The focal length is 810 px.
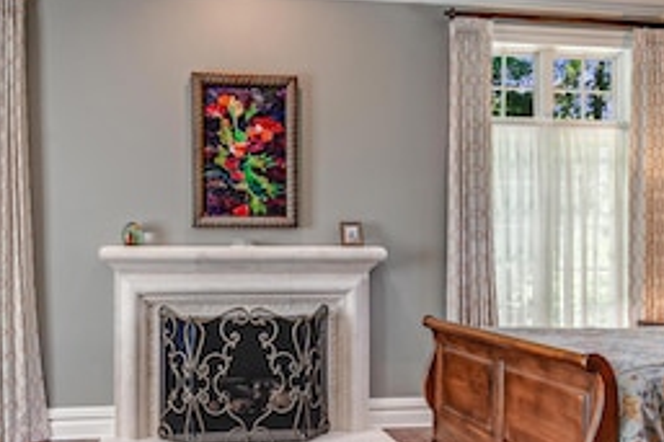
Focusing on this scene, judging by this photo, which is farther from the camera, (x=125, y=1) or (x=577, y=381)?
(x=125, y=1)

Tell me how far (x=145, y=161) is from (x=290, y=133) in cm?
91

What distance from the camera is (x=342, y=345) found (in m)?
5.05

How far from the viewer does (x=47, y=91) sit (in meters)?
4.85

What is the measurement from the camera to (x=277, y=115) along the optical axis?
16.7 ft

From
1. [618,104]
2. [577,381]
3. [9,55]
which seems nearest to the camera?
[577,381]

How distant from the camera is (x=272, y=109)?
201 inches

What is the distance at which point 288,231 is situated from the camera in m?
5.13

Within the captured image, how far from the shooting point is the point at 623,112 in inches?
222

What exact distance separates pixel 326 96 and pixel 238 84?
57 centimetres

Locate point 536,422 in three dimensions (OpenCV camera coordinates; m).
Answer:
(0.73, 0.73, 2.96)

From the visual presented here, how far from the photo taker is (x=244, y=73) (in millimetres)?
5058

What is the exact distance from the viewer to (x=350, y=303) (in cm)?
504

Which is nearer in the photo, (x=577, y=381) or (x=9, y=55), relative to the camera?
(x=577, y=381)

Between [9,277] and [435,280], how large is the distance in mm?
2628

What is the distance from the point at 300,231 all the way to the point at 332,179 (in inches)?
15.2

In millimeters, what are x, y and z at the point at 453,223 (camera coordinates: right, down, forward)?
(759, 20, 5203)

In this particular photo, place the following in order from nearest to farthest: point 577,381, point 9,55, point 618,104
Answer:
point 577,381 → point 9,55 → point 618,104

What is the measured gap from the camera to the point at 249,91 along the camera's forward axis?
5.06 metres

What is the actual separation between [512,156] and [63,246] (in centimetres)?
294

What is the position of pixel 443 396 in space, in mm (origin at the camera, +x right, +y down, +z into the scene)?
(537, 864, 3993)

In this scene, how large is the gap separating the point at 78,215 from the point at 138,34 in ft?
3.83
